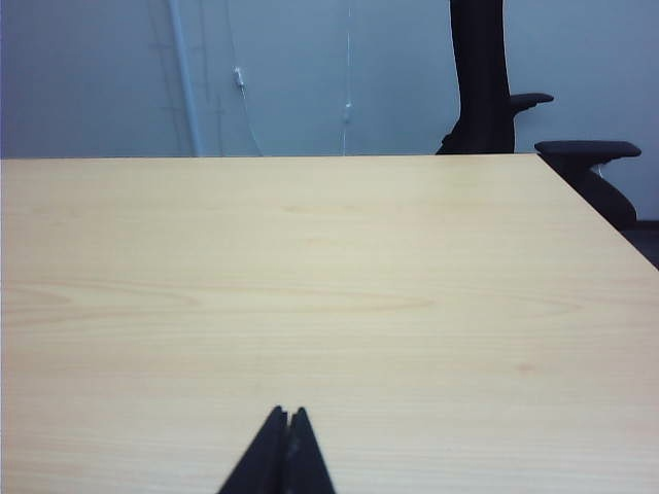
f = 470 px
So how far away from us is the surface at <452, 422> in this picture?
=> 28.5 cm
So how far away from us is the chair near <494, 77> in this picture?
=> 129.3 cm
So how far away from us is the surface at <342, 82> in this picture?
=> 187.7 cm
